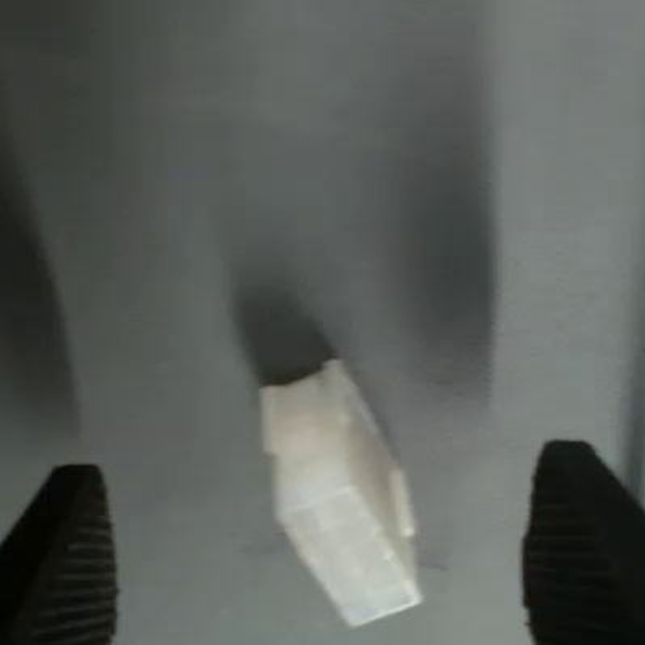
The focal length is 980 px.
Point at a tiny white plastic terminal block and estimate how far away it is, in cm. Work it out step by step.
Pixel: (341, 487)
Edges: (295, 384), (388, 613)
Size in pixels = sqrt((388 - 295)^2 + (613 - 384)^2) = 247 px
Real size ≈ 3.1 cm
Distance from the camera = focal length * real size / size in pixels = 980 * 3.1 / 247 = 12.3 cm
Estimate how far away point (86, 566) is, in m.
0.12
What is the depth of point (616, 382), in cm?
14.0
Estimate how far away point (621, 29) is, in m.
0.12
